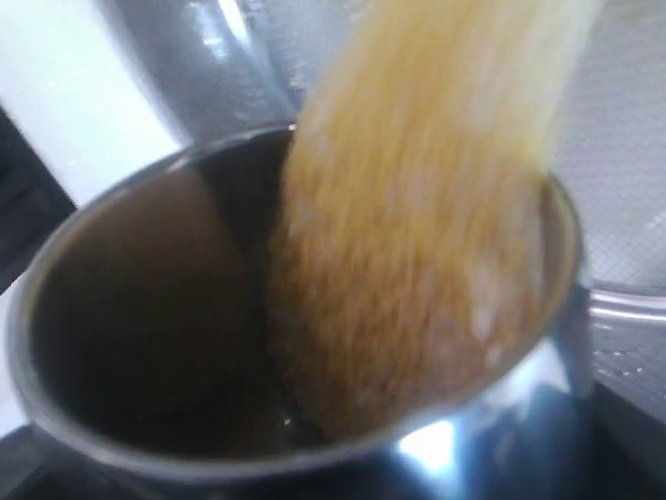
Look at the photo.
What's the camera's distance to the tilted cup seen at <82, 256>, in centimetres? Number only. 10.3
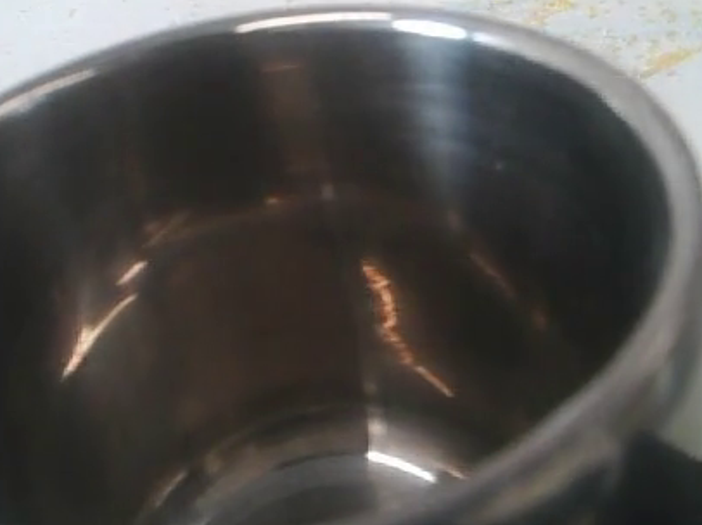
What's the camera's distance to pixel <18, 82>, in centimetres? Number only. 31.6
